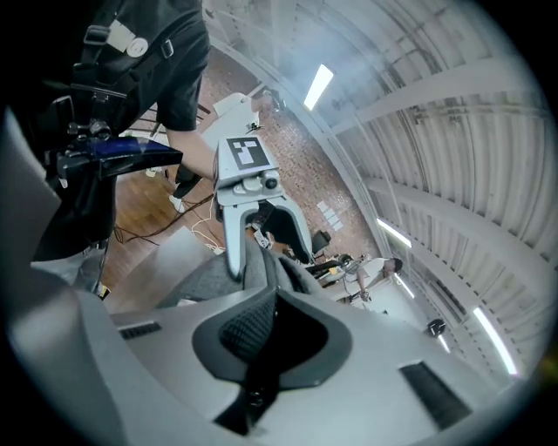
**Give me the difference in range between the point at (274, 133) and the point at (282, 206), the first being farther. No need to be exact. Say it as you would aloud.**
nine feet

**Give the 3D distance separating the point at (302, 179) and the point at (282, 206). No need to be exact. Say it as you would aloud.**
eleven feet

**Tell which is farther away: the point at (371, 246) or the point at (303, 185).**
the point at (371, 246)

**How far into the scene is the point at (370, 136), counting from the camera? No need to be exact. Say it as you would aloud.**
six feet

**What's the distance from my viewpoint to the point at (302, 179)? No need to be exact. Say it as you would aloud.**
eleven feet

